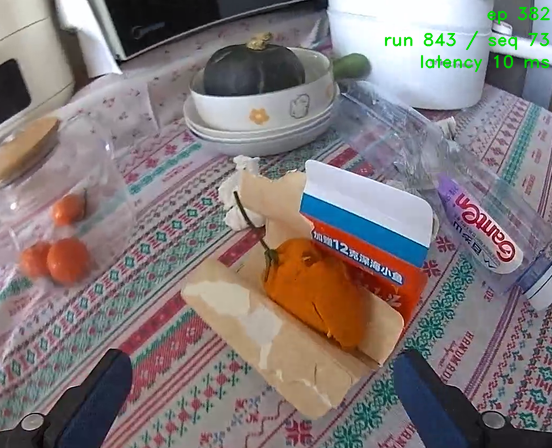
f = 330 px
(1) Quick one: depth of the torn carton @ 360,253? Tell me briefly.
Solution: The torn carton @ 360,253 is at a depth of 14.8 centimeters.
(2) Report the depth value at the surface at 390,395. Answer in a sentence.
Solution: The surface at 390,395 appears at a camera distance of 15.7 centimeters.
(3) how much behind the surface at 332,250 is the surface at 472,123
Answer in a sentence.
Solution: The depth offset of the surface at 472,123 relative to the surface at 332,250 is 17.9 centimeters.
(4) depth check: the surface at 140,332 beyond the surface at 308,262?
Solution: Yes
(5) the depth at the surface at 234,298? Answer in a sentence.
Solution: The range from the camera to the surface at 234,298 is 18.2 centimeters.
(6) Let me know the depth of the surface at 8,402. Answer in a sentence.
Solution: The distance between the lens and the surface at 8,402 is 16.5 centimeters.
